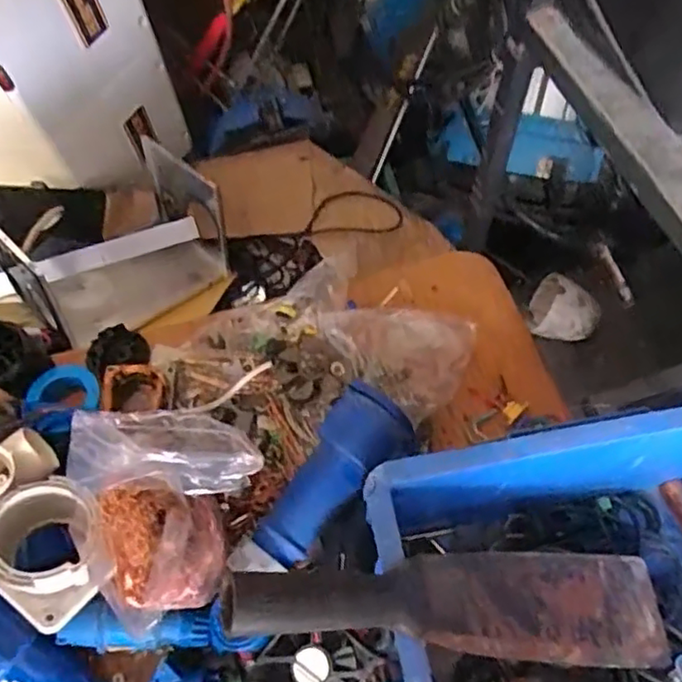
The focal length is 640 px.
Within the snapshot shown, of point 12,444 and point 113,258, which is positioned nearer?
point 12,444

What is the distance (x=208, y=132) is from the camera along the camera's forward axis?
1.38 m

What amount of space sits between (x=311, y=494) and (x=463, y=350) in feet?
0.83

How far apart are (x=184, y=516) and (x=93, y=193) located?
32.88 inches

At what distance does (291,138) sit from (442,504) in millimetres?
954

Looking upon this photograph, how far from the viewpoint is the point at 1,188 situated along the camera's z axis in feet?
3.68

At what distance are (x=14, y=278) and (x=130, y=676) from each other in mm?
643

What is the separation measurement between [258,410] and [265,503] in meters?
0.10

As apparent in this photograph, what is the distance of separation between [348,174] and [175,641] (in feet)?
3.04

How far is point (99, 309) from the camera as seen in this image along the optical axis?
1.05m

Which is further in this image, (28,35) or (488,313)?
(28,35)

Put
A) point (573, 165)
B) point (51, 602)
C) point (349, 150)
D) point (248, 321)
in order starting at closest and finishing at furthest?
point (51, 602) → point (248, 321) → point (573, 165) → point (349, 150)

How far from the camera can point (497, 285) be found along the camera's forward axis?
78.7 centimetres

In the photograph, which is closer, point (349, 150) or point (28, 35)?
point (28, 35)

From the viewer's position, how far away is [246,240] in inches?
46.03

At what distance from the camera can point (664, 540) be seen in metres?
0.61

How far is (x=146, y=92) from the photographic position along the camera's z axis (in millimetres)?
1127

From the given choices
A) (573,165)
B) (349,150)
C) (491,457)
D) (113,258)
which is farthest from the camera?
(349,150)

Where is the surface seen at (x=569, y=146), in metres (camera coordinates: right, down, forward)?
(0.426, -0.360, 1.210)

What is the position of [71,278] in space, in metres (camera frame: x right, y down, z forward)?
(-0.452, -0.104, 1.079)

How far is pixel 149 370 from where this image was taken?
2.200 feet

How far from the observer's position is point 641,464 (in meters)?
0.56

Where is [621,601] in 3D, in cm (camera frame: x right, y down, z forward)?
(22.8, 21.1, 50.8)
